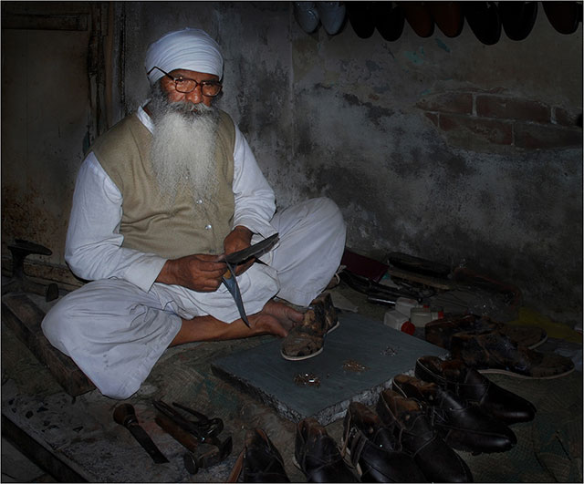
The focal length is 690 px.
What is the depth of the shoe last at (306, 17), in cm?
443.0
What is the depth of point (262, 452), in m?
2.408
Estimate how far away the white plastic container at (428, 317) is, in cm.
367.6
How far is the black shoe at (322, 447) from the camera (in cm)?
240.6
